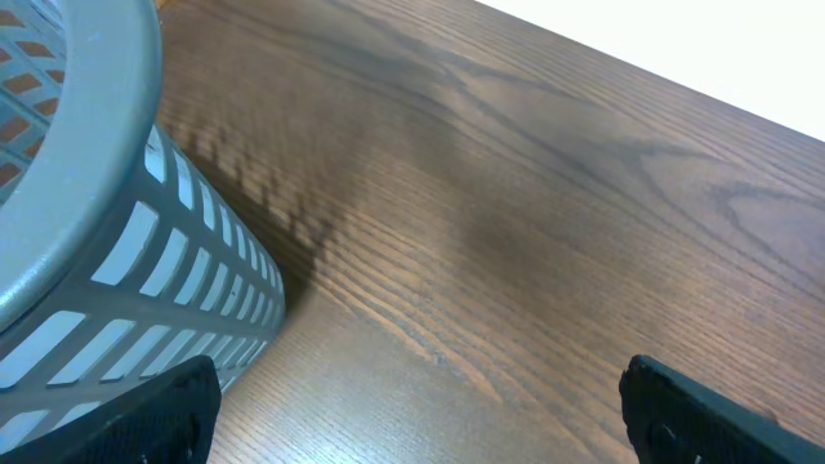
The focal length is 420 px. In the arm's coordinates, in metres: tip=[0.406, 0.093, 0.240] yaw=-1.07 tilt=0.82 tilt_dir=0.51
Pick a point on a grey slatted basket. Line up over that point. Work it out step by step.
Grey slatted basket: at (90, 232)
Spot straight below the gripper: (415, 387)
Gap right in the image ≈ -0.077 m
Gap up in the image ≈ 0.032 m
Image right, in the arm's axes = (cos(yaw), sin(yaw)) = (cos(-1.07), sin(-1.07)) = (0.480, -0.877)
Image up, in the arm's axes = (-sin(yaw), cos(yaw)) = (0.877, 0.480)
Move = gap right · image right + gap up · image up = -0.077 · (0.480, -0.877) + 0.032 · (0.877, 0.480) = (-0.009, 0.083) m
Target = tip + move = (0.406, 0.093) + (-0.009, 0.083) = (0.397, 0.176) m
Length of the move = √((-0.009)² + 0.083²) = 0.083 m
Lined up before moving (within 0.02 m)? 0.083 ≥ 0.02, so no
